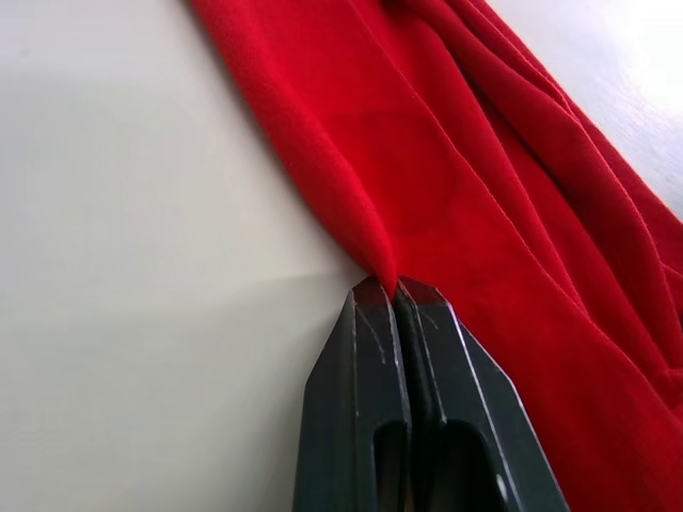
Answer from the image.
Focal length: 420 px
camera-to-surface at (407, 256) distance (cm) ... 10.5
the surface at (252, 174) → the surface at (407, 256) length (cm) ... 4.5
3D distance between the surface at (106, 399) and the surface at (169, 47) (cm) ... 9.8
